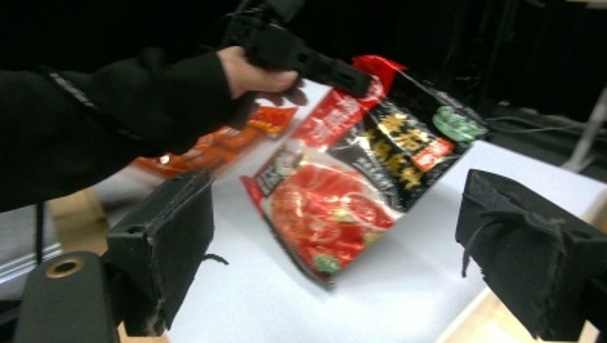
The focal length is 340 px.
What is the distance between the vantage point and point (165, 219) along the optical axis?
70mm

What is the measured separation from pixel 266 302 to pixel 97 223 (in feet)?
0.83

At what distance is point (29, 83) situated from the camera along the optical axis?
0.910 feet

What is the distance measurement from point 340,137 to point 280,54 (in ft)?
0.32

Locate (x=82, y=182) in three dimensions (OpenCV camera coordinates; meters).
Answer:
(-0.212, 0.010, 0.316)

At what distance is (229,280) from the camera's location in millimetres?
316

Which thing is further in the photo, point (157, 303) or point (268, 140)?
point (268, 140)

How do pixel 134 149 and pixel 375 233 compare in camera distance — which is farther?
pixel 134 149

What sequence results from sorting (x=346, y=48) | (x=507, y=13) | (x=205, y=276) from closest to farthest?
(x=205, y=276), (x=507, y=13), (x=346, y=48)

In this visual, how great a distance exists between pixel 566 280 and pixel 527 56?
231.3 cm

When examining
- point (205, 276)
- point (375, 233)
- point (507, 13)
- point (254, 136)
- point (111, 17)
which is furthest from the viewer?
point (507, 13)

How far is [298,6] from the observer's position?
1.022ft

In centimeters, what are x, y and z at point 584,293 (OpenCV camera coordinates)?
(5.5, 2.4, 6.5)

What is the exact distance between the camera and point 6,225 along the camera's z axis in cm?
138.5

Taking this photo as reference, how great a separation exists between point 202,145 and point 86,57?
769 millimetres

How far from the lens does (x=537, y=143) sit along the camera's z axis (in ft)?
5.62

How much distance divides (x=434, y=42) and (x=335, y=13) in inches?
18.28

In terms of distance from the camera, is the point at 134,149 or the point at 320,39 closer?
the point at 134,149

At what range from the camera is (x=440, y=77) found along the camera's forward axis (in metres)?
1.57

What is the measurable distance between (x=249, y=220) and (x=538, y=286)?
0.34 metres

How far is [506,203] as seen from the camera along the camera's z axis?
7.8 cm

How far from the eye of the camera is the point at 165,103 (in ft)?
1.00

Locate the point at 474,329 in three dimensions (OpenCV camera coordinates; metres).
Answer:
(0.127, 0.118, 0.248)
